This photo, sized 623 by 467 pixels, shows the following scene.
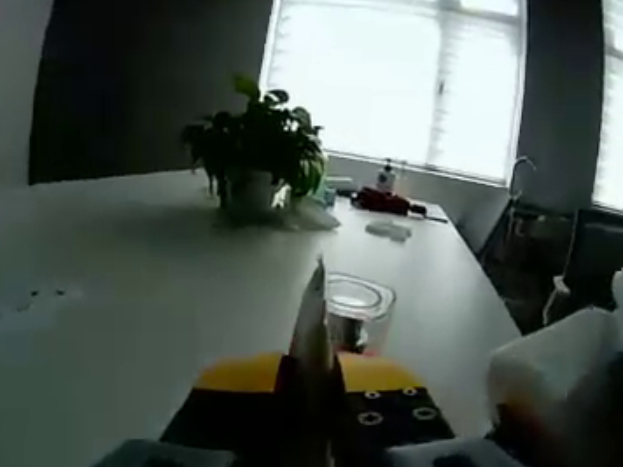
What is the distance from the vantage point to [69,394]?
23.5cm

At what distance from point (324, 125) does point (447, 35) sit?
103.6cm

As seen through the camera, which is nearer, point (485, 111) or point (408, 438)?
point (408, 438)

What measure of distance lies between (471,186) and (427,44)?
960 mm

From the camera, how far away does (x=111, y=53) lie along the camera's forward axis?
2443 millimetres

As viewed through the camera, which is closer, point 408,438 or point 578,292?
point 408,438

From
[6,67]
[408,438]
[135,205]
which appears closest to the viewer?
[408,438]

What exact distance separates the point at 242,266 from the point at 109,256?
8.66 inches

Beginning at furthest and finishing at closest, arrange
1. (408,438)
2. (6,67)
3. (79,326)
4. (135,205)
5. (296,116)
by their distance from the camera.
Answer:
(6,67) → (296,116) → (135,205) → (79,326) → (408,438)

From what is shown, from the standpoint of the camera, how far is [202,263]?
579 mm

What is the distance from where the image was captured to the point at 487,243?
96.5 centimetres

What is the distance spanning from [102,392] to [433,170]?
2.25m

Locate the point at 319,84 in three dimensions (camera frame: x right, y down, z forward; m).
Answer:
(0.059, -0.981, 2.309)

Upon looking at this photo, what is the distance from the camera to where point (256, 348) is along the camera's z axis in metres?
0.38

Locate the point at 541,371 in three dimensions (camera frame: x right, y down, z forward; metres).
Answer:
(0.078, 0.049, 0.102)

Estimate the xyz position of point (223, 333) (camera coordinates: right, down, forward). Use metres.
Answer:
(-0.097, 0.114, 0.398)

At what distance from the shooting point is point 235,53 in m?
2.29

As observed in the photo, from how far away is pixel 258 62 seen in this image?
228.3cm

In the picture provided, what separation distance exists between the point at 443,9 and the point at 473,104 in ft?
2.21

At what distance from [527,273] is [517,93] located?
1148 mm

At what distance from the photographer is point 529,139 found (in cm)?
201.2

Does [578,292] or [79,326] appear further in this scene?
[578,292]

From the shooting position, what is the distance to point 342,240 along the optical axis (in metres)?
0.87
